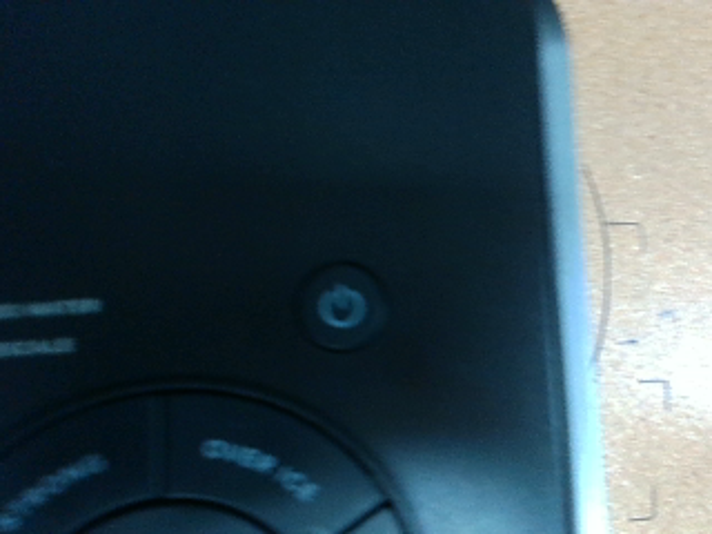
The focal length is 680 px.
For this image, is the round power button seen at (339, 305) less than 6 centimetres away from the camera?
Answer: no
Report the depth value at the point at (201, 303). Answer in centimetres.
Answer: Close to 9.0 centimetres.
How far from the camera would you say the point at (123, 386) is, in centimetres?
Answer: About 8.7 centimetres.
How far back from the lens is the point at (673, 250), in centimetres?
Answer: Around 43.5 centimetres.
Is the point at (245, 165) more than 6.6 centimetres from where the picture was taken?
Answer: yes
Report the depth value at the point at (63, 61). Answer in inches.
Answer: The depth is 3.6 inches.
